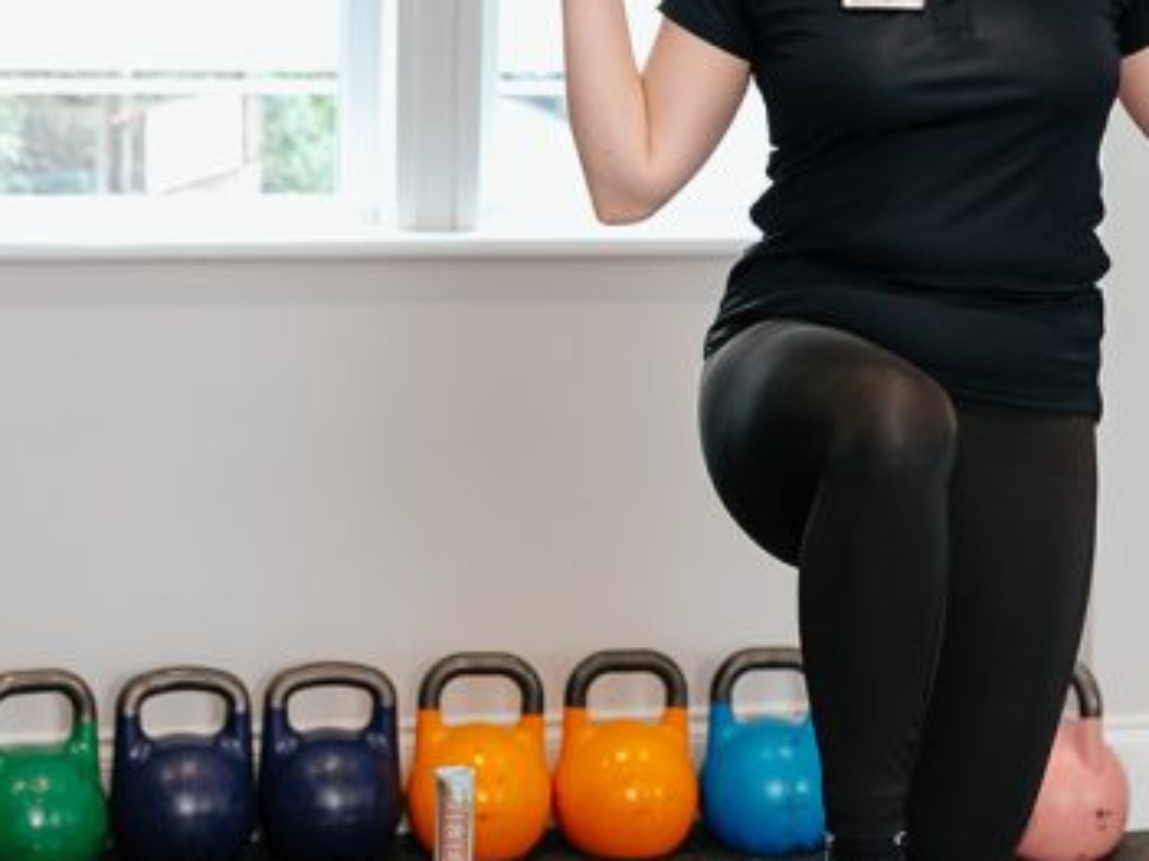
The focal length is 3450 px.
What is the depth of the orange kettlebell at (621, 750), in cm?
483.2
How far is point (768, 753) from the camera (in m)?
4.883
